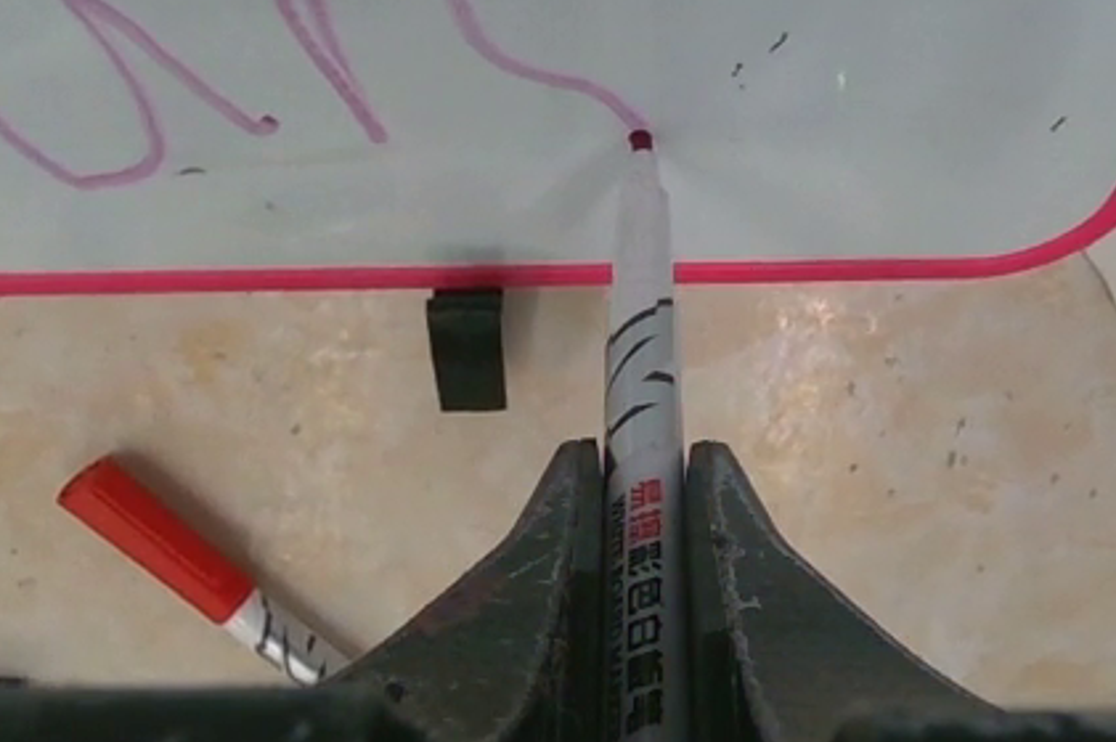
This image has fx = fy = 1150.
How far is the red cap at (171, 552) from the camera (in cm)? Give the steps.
True span ≈ 4.1 cm
Edges: (77, 474), (238, 608)
Span in pixels = √((238 − 77)² + (608 − 474)²) = 209 px
Depth = focal length × true span / span in pixels = 1150 × 4.1 / 209 = 22.6 cm
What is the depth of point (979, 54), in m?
0.170
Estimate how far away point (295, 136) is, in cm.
17.4
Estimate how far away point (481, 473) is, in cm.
24.0
